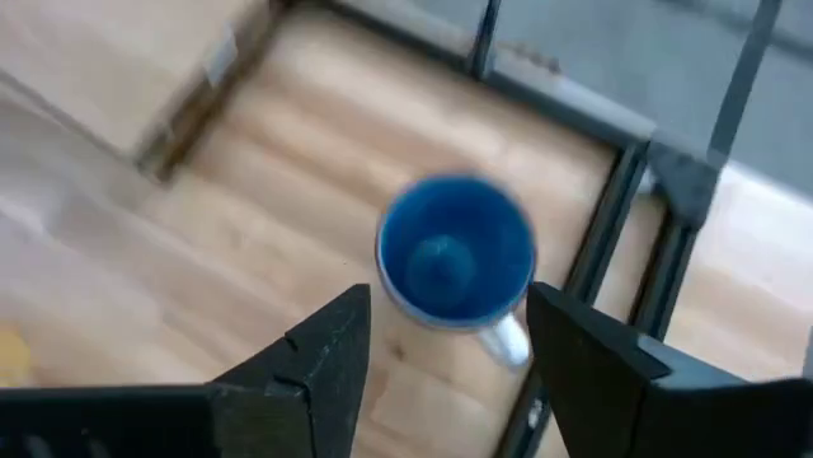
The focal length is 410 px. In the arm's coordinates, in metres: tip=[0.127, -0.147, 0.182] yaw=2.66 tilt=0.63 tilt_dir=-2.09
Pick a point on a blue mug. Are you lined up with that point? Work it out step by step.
Blue mug: at (455, 247)
Where the gripper would land if it went straight down: (422, 328)
Gap right in the image ≈ 0.025 m
Gap up in the image ≈ 0.060 m
Image right, in the arm's axes = (cos(yaw), sin(yaw)) = (cos(2.66), sin(2.66)) = (-0.886, 0.463)
Image up, in the arm's axes = (-sin(yaw), cos(yaw)) = (-0.463, -0.886)
Move = gap right * image right + gap up * image up = 0.025 * (-0.886, 0.463) + 0.060 * (-0.463, -0.886) = (-0.050, -0.042) m
Goal = tip + move = (0.127, -0.147) + (-0.050, -0.042) = (0.077, -0.189) m
Length of the move = sqrt((-0.050)^2 + (-0.042)^2) = 0.065 m
Lined up (within 0.02 m)? 0.065 >= 0.02, so no
